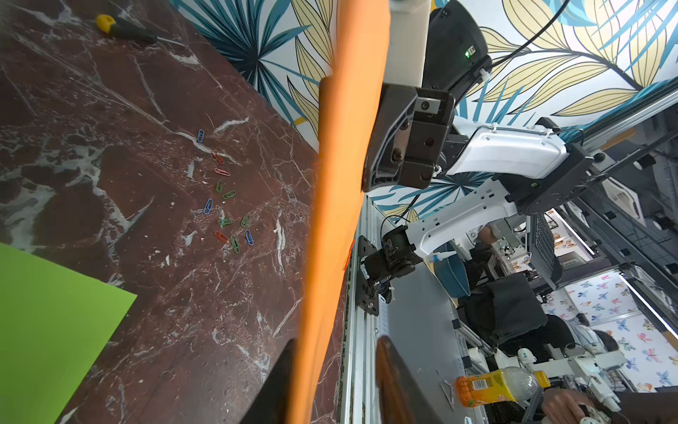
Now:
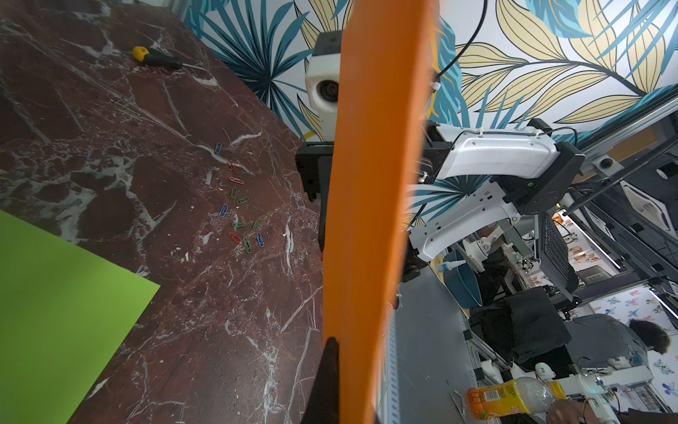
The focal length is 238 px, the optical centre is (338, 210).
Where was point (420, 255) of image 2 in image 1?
[416, 251]
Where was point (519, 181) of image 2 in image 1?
[524, 181]
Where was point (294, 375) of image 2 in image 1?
hidden
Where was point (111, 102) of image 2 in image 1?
[71, 81]
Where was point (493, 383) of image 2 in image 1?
[480, 370]
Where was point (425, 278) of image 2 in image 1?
[417, 270]
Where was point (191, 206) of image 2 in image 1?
[171, 203]
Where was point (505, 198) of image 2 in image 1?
[508, 197]
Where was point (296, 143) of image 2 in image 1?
[286, 130]
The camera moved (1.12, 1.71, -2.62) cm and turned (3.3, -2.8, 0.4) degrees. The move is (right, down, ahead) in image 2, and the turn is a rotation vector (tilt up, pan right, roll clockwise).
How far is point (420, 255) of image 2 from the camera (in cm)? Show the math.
Match in image 1: (416, 251)
Lens distortion: small
Corrected for the turn = (416, 251) rotated by (-3.3, 2.8, -0.4) degrees = (430, 266)
Disparity in y = 266 - 255 = 11 px
Pixels from centre = 266 - 210 = 56 px
Depth = (focal length × move down - pixels from centre × move ahead) / disparity = (238 × 1.71 - 56 × (-2.62)) / 11 = (406.98 - (-146.72)) / 11 = 553.7 / 11 = 50.3 cm
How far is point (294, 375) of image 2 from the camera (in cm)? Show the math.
Match in image 1: hidden, so can't triangulate
Depth ≈ 34.5 cm
